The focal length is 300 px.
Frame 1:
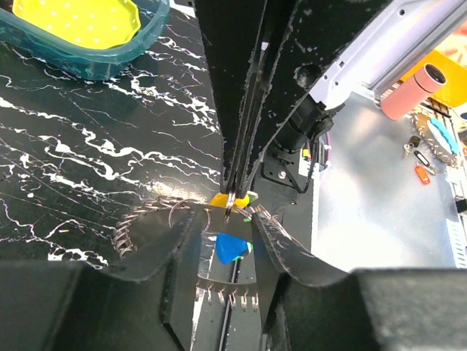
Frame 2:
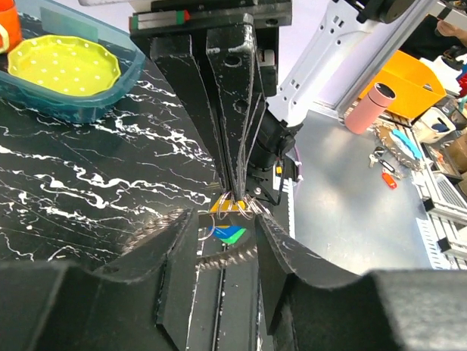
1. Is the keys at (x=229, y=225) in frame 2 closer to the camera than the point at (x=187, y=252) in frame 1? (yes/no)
no
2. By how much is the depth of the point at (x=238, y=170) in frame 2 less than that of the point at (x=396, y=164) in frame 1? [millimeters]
487 mm
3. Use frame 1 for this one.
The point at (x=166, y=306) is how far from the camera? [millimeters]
about 79 mm
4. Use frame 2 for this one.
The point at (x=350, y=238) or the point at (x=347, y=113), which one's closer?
the point at (x=350, y=238)
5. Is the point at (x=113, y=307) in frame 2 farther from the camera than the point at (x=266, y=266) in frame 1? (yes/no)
no
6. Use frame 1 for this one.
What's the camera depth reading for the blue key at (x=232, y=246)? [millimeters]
about 180 mm
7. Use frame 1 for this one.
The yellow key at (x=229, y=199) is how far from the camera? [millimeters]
about 152 mm
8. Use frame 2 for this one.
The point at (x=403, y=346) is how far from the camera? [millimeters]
about 29 mm
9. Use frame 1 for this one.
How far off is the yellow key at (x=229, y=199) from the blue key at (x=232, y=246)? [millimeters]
about 42 mm
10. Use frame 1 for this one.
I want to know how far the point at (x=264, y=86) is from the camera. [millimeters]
about 102 mm
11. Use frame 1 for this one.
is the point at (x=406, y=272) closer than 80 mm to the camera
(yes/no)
yes
